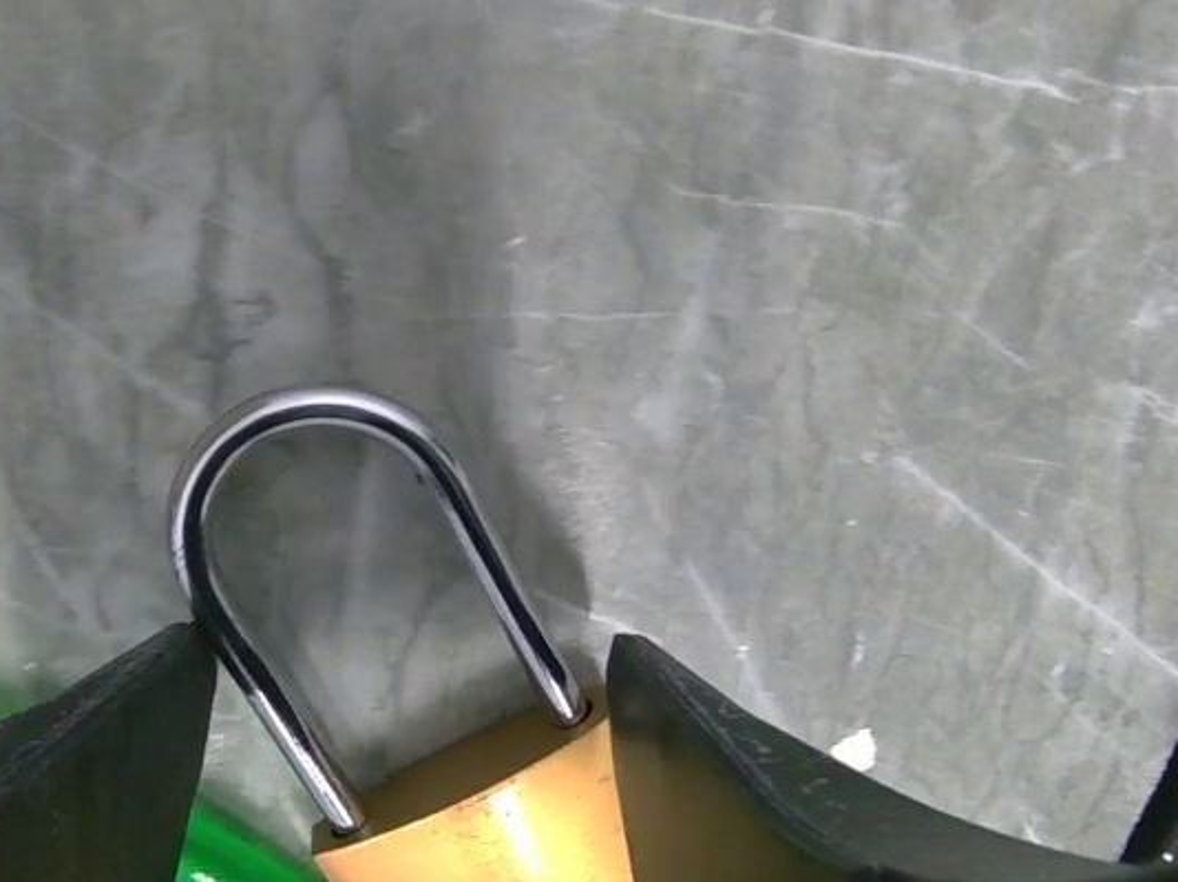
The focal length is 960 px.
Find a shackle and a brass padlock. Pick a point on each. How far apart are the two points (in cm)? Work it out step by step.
Shackle: pixel (312, 407), depth: about 14.1 cm
Brass padlock: pixel (476, 856), depth: about 15.3 cm
Offset across the image: about 7.4 cm
Depth offset = 15.3 - 14.1 = 1.2 cm
Distance = sqrt(offset across the image^2 + depth offset^2) = sqrt(7.4^2 + 1.2^2) = 7.5 cm
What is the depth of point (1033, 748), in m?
0.19
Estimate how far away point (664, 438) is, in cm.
15.4
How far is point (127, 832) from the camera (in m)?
0.11
